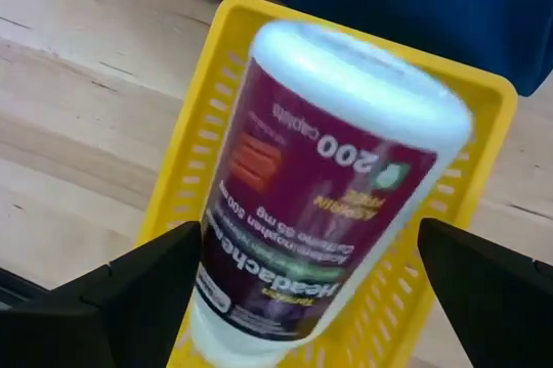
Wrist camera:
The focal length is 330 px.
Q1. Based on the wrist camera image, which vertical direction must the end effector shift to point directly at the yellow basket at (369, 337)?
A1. Down

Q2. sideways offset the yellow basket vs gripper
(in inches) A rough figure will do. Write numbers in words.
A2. One inch right

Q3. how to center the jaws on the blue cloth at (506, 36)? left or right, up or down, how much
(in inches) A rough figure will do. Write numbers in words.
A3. Three inches right / three inches up

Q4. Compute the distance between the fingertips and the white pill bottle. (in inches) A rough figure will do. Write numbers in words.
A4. Two inches

